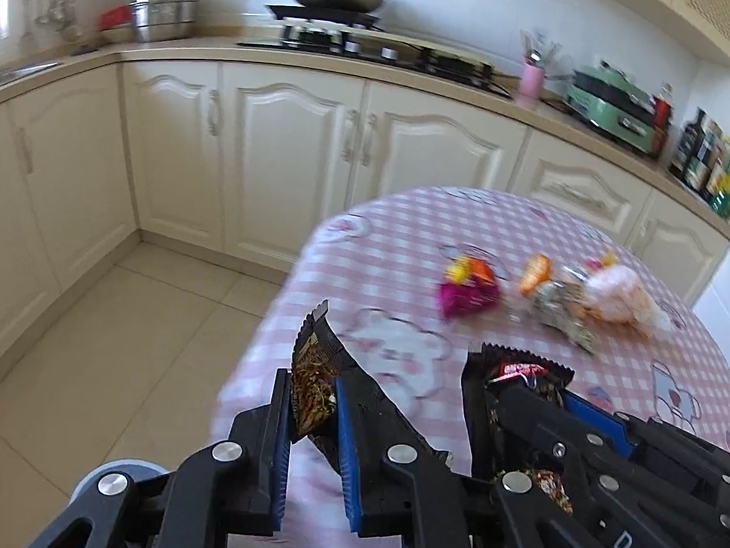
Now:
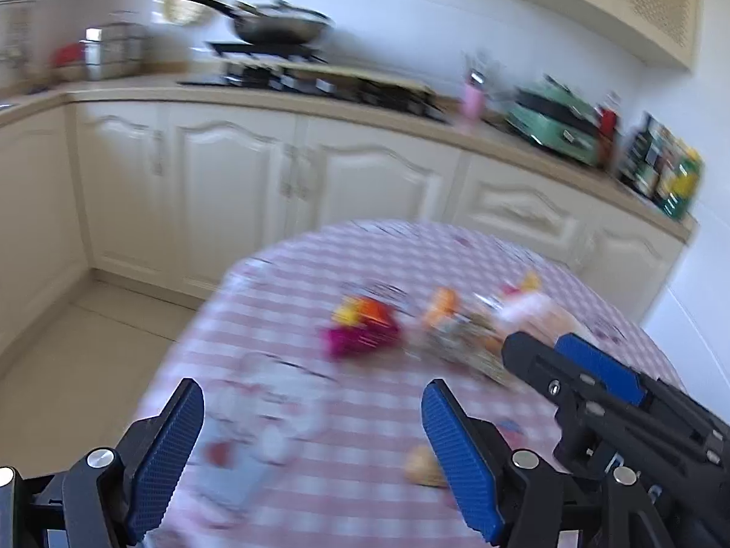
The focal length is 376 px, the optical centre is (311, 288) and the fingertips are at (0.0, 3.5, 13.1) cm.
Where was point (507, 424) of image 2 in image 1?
[597, 391]
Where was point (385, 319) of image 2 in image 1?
[492, 279]
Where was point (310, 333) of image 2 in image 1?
[417, 291]
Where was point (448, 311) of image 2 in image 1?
[543, 277]
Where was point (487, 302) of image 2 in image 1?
[574, 273]
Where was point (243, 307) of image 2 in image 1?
[344, 260]
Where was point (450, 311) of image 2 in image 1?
[544, 277]
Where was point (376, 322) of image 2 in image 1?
[484, 281]
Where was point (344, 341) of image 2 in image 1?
[455, 299]
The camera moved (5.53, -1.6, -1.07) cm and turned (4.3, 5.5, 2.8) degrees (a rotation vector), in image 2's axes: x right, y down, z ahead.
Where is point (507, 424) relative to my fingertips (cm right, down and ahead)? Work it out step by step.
In image 1: (597, 391)
Lens distortion: too large to triangulate
Depth by eye ≈ 24.4 cm
Right of the camera ≈ 14.9 cm
Down from the camera ≈ 10.3 cm
Offset = (right, down, depth) - fingertips = (14.9, 10.3, 24.4) - (0.0, 3.5, 13.1) = (14.9, 6.8, 11.3) cm
Would closing now pinch that exact spot? no
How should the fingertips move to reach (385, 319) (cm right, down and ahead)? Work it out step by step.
In image 1: (492, 279)
Lens distortion: too large to triangulate
Depth by eye ≈ 28.6 cm
Right of the camera = (x - centre x) · depth / focal length = (385 - 311) · 28.6 / 376 = 5.6 cm
Down from the camera = (y - centre y) · depth / focal length = (319 - 288) · 28.6 / 376 = 2.4 cm
Offset = (right, down, depth) - fingertips = (5.6, 2.4, 28.6) - (0.0, 3.5, 13.1) = (5.6, -1.1, 15.5) cm
Would closing now pinch that exact spot? no
